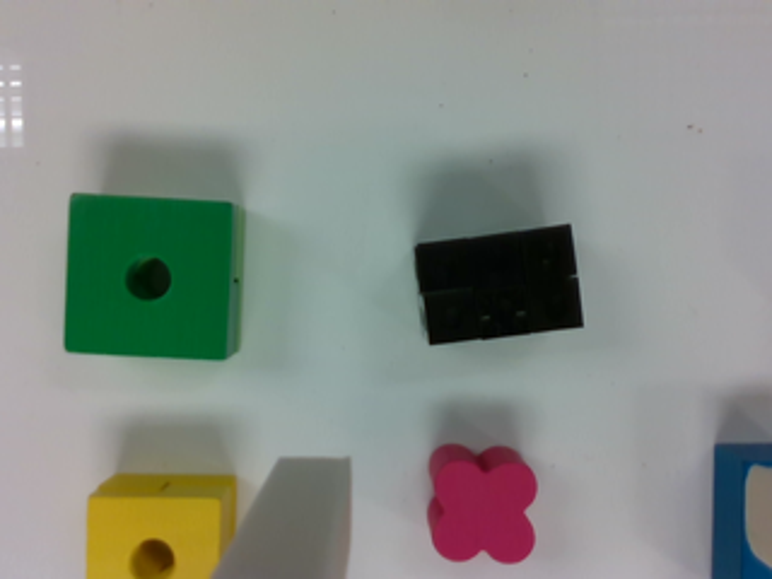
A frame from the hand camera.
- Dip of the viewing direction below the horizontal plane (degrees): 88°
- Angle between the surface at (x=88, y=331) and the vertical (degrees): 89°
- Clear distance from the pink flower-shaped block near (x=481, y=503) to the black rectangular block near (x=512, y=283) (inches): 1.8 inches
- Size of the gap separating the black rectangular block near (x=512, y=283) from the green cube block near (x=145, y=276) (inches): 2.7 inches
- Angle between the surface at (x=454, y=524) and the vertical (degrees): 89°
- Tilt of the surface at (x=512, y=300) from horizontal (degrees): 5°
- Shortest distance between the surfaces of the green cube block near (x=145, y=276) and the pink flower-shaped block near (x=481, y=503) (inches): 3.5 inches
